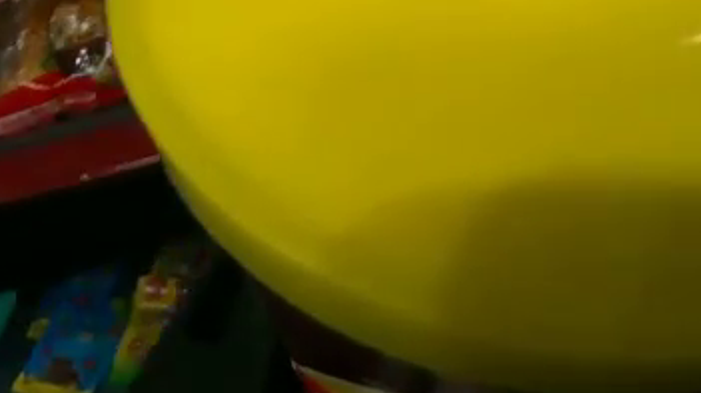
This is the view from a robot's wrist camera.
Is pixel (82, 92) nearer to the camera than pixel (86, 360), or the other way round?
Pixel (82, 92).
Is pixel (6, 8) nearer to the camera than pixel (116, 298), or the other way round?
Pixel (6, 8).
Estimate the distance between the camera and pixel (130, 128). I need it in cm.
I'd estimate 55 centimetres.
